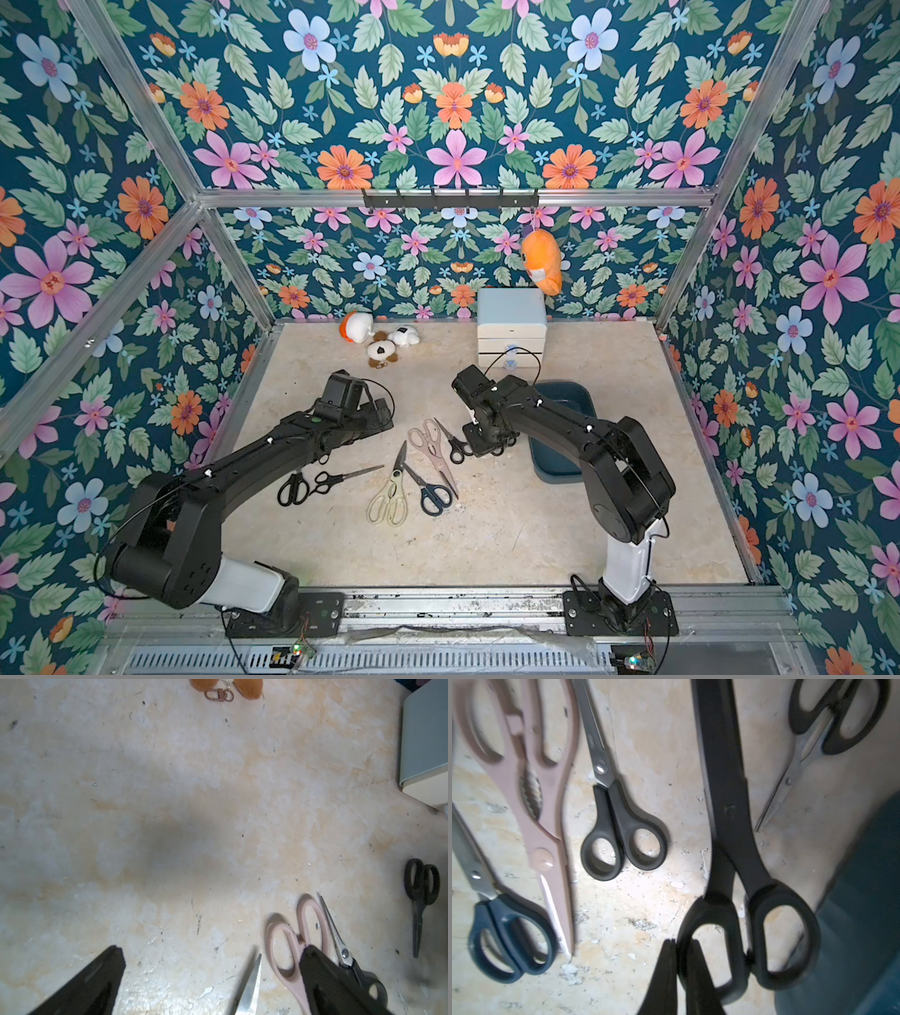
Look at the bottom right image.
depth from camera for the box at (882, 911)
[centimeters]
10.1 cm from the camera.

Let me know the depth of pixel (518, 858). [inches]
Looks like 5.9 in.

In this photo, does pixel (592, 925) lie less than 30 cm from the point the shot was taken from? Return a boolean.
true

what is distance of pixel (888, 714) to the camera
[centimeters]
Looks like 12.3 cm.

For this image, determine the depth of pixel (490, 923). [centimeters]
15.4 cm.

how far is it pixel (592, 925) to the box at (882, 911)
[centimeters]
~19.7 cm

